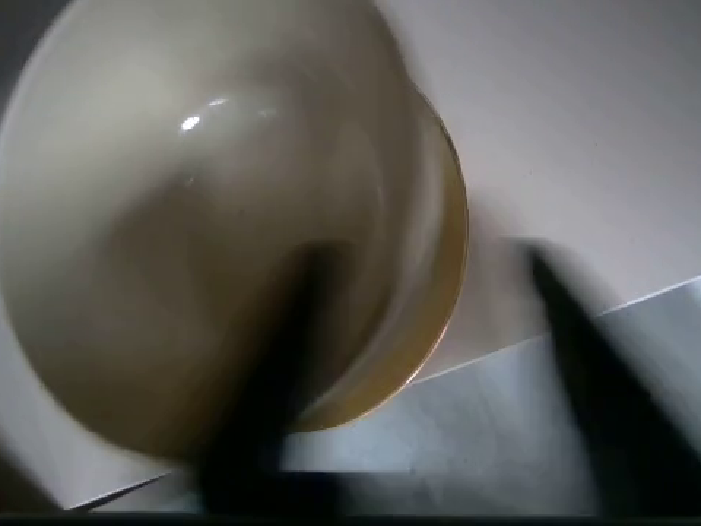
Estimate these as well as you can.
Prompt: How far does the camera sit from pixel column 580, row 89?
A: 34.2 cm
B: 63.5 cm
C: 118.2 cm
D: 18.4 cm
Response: D

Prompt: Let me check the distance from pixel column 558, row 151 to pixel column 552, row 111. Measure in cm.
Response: 1.7 cm

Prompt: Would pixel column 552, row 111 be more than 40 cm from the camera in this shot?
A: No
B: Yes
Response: A

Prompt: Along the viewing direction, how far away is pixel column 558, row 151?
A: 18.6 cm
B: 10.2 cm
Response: A

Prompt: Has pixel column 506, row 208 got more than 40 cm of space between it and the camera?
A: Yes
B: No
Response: B

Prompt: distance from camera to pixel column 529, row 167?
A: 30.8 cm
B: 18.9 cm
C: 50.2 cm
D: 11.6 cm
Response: B

